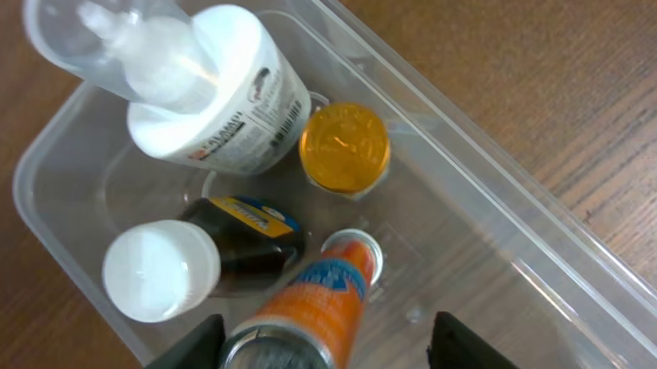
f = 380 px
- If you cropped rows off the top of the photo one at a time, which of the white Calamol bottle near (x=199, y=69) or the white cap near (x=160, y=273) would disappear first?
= the white Calamol bottle
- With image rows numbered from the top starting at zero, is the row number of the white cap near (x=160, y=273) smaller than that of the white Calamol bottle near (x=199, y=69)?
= no
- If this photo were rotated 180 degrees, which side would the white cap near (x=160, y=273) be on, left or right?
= right
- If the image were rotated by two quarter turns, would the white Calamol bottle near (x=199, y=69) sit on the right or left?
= right
